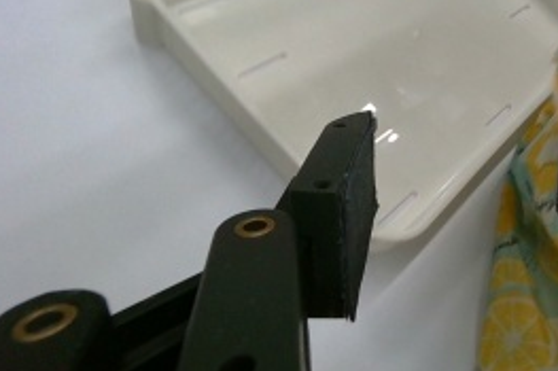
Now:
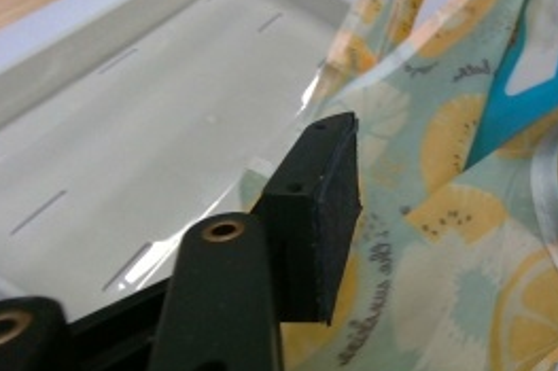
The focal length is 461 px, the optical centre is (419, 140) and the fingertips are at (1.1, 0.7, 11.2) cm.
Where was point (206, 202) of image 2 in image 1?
[404, 104]
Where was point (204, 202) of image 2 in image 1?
[402, 103]
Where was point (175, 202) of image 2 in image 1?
[376, 95]
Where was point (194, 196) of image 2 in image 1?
[393, 95]
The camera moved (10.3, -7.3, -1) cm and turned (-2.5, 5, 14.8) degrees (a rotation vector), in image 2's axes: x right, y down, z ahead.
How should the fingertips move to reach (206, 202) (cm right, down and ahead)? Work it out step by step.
Match in image 1: (404, 104)
Lens distortion: small
With the camera's turn undone = (404, 104) rotated by (2.5, -5, -14.8) degrees = (352, 94)
Shift in x = 352 - 206 = 146 px
Pixels from centre = 352 - 419 = -67 px
Depth = (focal length * move right - pixels from centre * move ahead) / shift = (461 * 10.3 - (-67) * (-1)) / 146 = (4748.3 - 67) / 146 = 4681.3 / 146 = 32.1 cm
Right of the camera = (x - centre x) * depth / focal length = (206 - 419) * 32.1 / 461 = -14.8 cm
Down from the camera = (y - centre y) * depth / focal length = (202 - 140) * 32.1 / 461 = 4.3 cm
From the fingertips = (right, down, depth) - fingertips = (-14.8, 4.3, 32.1) - (1.1, 0.7, 11.2) = (-15.9, 3.6, 20.9) cm
If I closed now, would that point be between the fingertips? no
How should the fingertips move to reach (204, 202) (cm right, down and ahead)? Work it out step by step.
Match in image 1: (402, 103)
Lens distortion: small
With the camera's turn undone = (402, 103) rotated by (2.5, -5, -14.8) degrees = (350, 93)
Shift in x = 350 - 204 = 146 px
Pixels from centre = 350 - 419 = -69 px
Depth = (focal length * move right - pixels from centre * move ahead) / shift = (461 * 10.3 - (-69) * (-1)) / 146 = (4748.3 - 69) / 146 = 4679.3 / 146 = 32.1 cm
Right of the camera = (x - centre x) * depth / focal length = (204 - 419) * 32.1 / 461 = -15.0 cm
Down from the camera = (y - centre y) * depth / focal length = (202 - 140) * 32.1 / 461 = 4.3 cm
From the fingertips = (right, down, depth) - fingertips = (-15.0, 4.3, 32.1) - (1.1, 0.7, 11.2) = (-16.1, 3.6, 20.9) cm
If I closed now, would that point be between the fingertips? no
